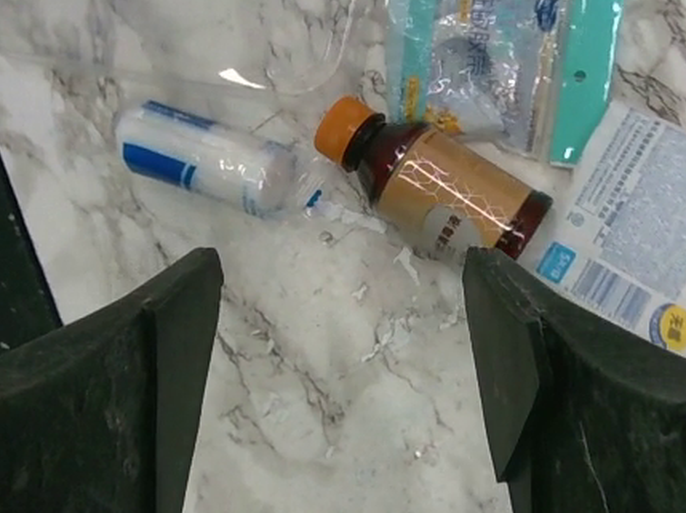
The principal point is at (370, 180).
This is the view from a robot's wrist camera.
Q: Compute the offset of the brown orange-capped bottle from the fingertips (where they meet when closed) in the camera frame, x right, y down, z forward, in cm.
A: 3.7, -1.2, 9.3
